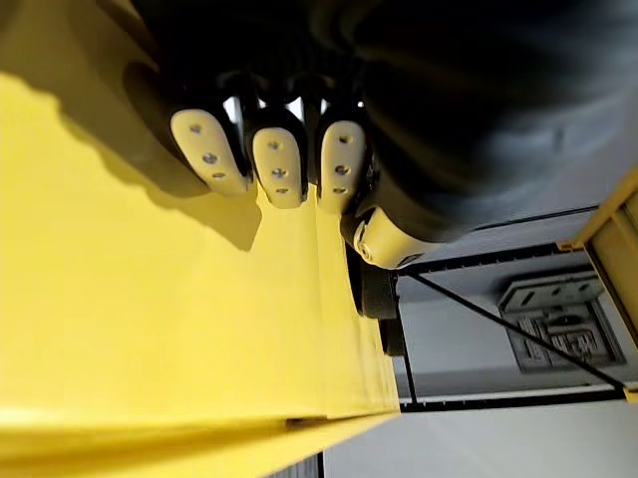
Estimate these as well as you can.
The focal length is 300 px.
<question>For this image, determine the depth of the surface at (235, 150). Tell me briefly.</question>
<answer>The camera sees the surface at (235, 150) at a depth of 9.4 cm.</answer>
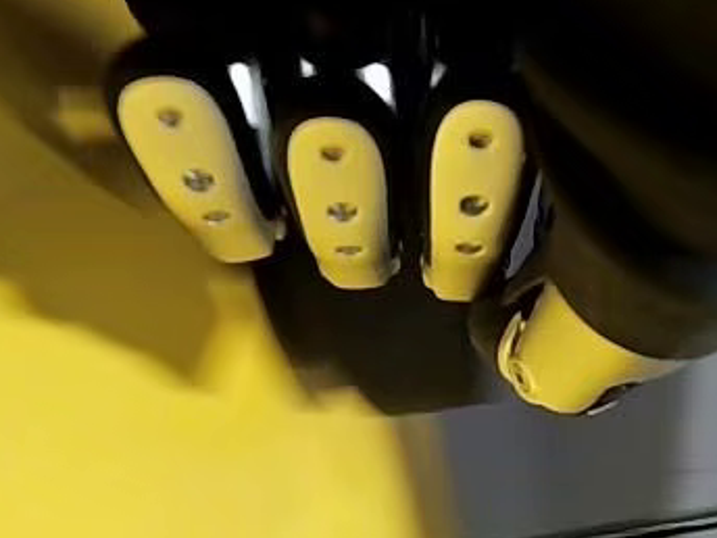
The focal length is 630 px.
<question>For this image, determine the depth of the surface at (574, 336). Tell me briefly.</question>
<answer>The camera sees the surface at (574, 336) at a depth of 6.9 cm.</answer>
